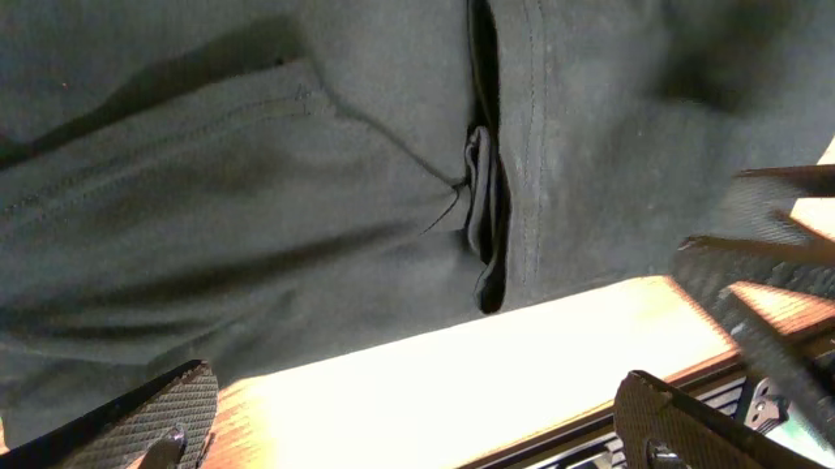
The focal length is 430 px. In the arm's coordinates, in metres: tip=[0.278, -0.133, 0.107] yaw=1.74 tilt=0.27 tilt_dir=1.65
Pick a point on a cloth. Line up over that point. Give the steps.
Cloth: pixel (317, 176)
Spot straight below the gripper: (355, 211)
Gap right in the image ≈ -0.014 m
Gap up in the image ≈ 0.017 m
Image right, in the arm's axes = (cos(yaw), sin(yaw)) = (cos(1.74), sin(1.74)) = (-0.168, 0.986)
Image up, in the arm's axes = (-sin(yaw), cos(yaw)) = (-0.986, -0.168)
Move = gap right × image right + gap up × image up = -0.014 × (-0.168, 0.986) + 0.017 × (-0.986, -0.168) = (-0.014, -0.017) m
New position = tip + move = (0.278, -0.133) + (-0.014, -0.017) = (0.264, -0.150) m
Distance to move = √((-0.014)² + (-0.017)²) = 0.022 m
Lined up to begin with (within 0.02 m)? 0.022 ≥ 0.02, so no
